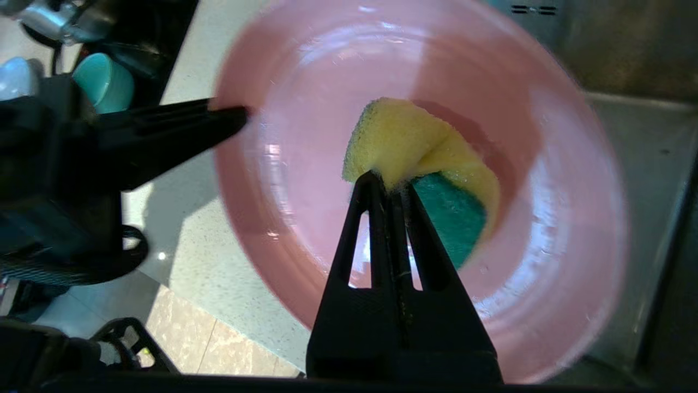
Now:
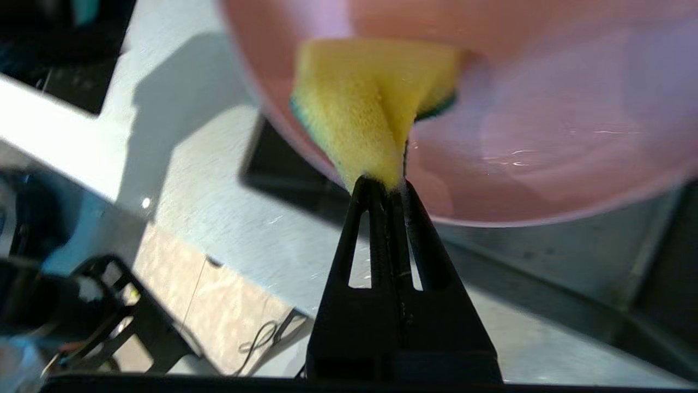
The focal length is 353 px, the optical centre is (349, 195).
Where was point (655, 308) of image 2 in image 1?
[657, 368]
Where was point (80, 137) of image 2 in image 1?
hidden
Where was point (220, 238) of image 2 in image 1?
[232, 303]
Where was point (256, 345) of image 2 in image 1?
out of view
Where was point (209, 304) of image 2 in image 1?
[220, 361]
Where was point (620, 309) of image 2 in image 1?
[624, 368]
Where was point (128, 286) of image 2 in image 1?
[145, 349]
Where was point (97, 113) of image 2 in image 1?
hidden
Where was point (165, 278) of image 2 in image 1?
[179, 333]
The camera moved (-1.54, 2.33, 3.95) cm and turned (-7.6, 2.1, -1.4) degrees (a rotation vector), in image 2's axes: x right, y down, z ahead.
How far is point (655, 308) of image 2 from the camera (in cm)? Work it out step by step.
Same point in image 1: (657, 368)
Lens distortion: small
Corrected for the turn = (657, 368) rotated by (7.6, -2.1, 1.4) degrees = (616, 316)
Parallax in x = 616 - 655 = -39 px
Pixels from centre = 616 - 349 = 267 px
Depth = (focal length * move right - pixels from centre * move ahead) / parallax = (353 * (-1.54) - 267 * 3.95) / (-39) = (-543.62 - 1054.65) / (-39) = -1598.27 / (-39) = 41.0 cm
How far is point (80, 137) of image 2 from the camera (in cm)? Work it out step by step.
Same point in image 1: hidden, so can't triangulate
Depth by eye ~ 55.6 cm
